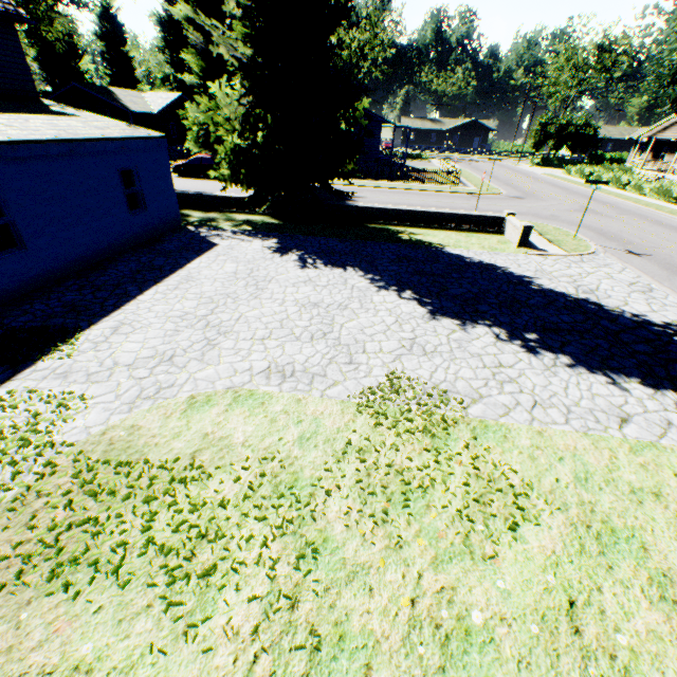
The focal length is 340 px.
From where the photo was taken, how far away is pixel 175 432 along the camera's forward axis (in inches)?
205

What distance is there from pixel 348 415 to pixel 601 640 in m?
3.74

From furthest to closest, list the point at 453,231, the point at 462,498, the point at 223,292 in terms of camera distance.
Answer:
the point at 453,231 > the point at 223,292 > the point at 462,498

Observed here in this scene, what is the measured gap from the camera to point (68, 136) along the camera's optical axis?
9.52m

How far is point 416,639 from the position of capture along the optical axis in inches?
126

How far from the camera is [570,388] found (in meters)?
6.51

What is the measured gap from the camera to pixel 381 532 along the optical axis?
4039mm

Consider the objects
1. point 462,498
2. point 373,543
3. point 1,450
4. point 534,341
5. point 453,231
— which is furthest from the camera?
point 453,231

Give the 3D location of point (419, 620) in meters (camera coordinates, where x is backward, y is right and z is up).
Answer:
(-3.33, 0.80, -2.77)

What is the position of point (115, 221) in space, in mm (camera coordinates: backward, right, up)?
(-11570, -7611, 3995)

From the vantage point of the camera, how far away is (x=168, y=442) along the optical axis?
16.5 ft

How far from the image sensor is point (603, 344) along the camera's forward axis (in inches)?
314

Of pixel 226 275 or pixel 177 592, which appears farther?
pixel 226 275

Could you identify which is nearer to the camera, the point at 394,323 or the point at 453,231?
the point at 394,323

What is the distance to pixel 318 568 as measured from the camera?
3.68m

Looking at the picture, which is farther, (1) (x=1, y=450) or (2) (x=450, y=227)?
(2) (x=450, y=227)

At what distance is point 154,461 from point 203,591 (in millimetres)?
1970

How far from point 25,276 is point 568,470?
12661mm

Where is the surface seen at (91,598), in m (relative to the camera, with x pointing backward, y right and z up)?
(-3.37, -2.46, -2.58)

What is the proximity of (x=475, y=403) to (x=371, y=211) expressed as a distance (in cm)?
1326

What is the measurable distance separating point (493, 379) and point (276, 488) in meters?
4.60

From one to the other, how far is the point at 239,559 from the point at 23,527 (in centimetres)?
257

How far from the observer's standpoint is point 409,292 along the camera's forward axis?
10.0 m
